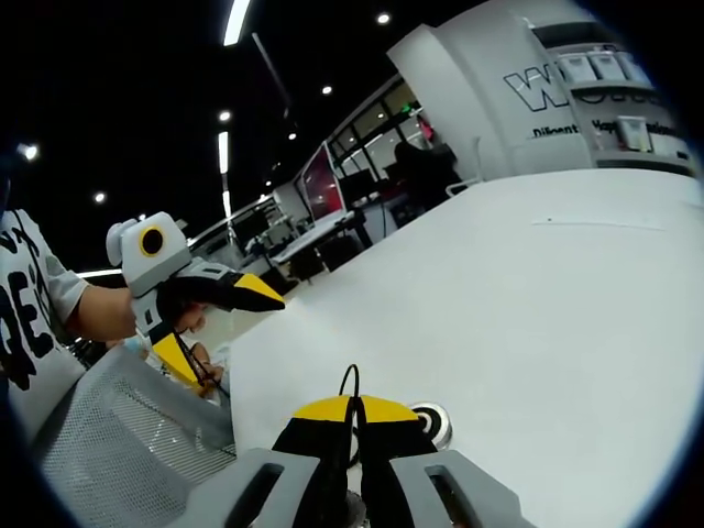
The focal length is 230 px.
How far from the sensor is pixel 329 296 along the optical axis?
464 millimetres

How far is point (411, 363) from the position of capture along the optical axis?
0.678 feet

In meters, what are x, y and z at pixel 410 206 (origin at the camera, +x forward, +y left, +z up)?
(1.962, -0.499, 0.656)

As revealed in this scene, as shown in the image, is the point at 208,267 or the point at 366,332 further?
the point at 366,332

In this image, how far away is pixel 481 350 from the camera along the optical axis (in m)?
0.178

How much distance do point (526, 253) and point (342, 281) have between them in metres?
0.368

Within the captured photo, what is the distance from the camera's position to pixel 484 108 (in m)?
1.416

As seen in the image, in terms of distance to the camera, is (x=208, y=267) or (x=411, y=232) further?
(x=411, y=232)

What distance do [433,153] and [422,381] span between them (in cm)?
220.6

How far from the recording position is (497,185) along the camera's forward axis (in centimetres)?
72.3

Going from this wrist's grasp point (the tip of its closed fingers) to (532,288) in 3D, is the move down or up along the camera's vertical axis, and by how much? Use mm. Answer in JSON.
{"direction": "up", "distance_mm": 52}

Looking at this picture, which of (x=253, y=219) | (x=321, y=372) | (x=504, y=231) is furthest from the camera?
(x=253, y=219)

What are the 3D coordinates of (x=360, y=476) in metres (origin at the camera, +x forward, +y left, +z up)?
(0.120, -0.004, -0.138)

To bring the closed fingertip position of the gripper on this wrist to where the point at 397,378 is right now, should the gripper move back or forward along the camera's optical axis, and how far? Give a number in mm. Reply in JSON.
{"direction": "forward", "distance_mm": 72}

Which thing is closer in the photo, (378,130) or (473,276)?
(473,276)

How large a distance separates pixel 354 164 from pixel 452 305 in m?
4.393

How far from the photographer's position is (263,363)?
330mm

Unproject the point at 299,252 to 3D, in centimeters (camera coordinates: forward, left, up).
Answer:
(61.1, 14.8, 7.4)

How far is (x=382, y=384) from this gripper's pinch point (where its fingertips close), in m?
0.085

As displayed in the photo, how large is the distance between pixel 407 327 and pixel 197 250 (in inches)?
201.97

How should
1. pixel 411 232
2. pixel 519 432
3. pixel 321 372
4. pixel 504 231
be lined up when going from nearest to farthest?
pixel 519 432 < pixel 321 372 < pixel 504 231 < pixel 411 232

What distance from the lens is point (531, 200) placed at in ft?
1.417

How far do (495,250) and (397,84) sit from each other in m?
3.585

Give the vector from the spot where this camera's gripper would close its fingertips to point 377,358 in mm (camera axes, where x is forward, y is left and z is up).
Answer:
(110, -20, -21)

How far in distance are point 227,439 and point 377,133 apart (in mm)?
4114

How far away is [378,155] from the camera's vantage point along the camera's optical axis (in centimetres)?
360.2

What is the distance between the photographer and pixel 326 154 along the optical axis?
2.019 feet
